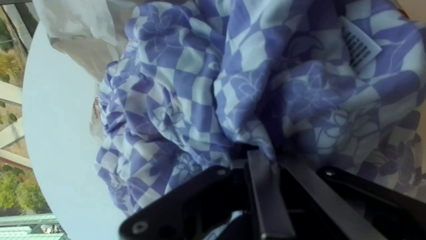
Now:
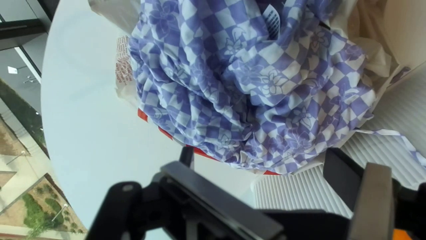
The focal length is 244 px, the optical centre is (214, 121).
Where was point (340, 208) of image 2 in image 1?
out of view
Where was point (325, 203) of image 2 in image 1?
out of view
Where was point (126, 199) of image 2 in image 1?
on the gripper
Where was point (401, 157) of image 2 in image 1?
out of view
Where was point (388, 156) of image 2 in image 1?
out of view
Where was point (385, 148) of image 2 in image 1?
out of view
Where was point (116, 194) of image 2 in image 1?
on the gripper
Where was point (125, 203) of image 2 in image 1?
on the gripper
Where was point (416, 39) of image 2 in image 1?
out of view
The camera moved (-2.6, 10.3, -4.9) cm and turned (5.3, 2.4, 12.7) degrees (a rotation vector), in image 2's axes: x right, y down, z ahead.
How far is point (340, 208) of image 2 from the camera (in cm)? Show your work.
In image 1: out of view, so can't triangulate
Depth by eye ≈ 27.9 cm
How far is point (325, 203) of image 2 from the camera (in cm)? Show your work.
In image 1: out of view, so can't triangulate
Depth by eye ≈ 29.8 cm
